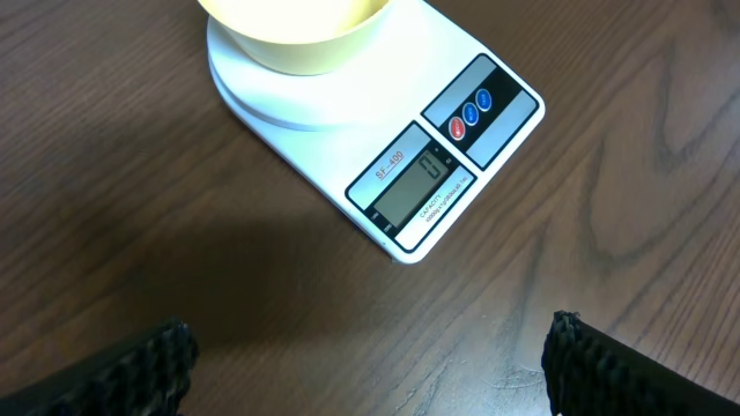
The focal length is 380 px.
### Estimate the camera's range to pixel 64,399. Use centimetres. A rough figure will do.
6

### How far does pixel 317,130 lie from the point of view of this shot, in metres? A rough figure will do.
0.23

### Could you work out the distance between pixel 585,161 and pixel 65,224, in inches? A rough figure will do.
14

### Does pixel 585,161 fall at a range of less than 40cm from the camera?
Yes

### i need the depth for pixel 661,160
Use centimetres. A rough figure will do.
26

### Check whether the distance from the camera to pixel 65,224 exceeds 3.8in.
Yes

